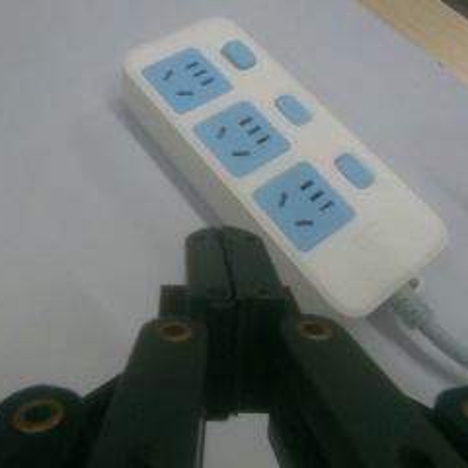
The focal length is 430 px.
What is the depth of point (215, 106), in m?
0.202
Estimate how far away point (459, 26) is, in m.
0.333
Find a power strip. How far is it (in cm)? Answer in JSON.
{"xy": [293, 182], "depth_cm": 18.7}
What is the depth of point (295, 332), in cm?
7.3
